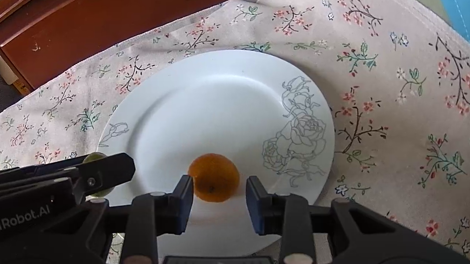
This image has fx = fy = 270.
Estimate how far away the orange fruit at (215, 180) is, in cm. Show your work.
True span ≈ 2.9 cm
Edge pixels: (207, 153), (222, 202)
Span in pixels = √((222 − 207)² + (202 − 153)²) = 51 px
Distance from the camera = focal length × true span / span in pixels = 270 × 2.9 / 51 = 15.4 cm
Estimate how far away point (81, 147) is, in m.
0.269
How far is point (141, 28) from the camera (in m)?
0.348
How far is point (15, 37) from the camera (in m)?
0.300
